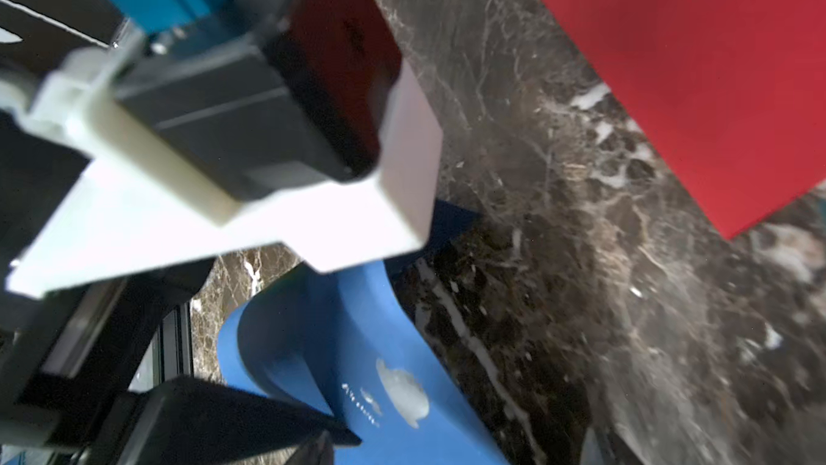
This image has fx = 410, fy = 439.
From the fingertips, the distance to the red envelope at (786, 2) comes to 14.8 cm.
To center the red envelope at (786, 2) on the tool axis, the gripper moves 9.6 cm to the right and 8.6 cm up.
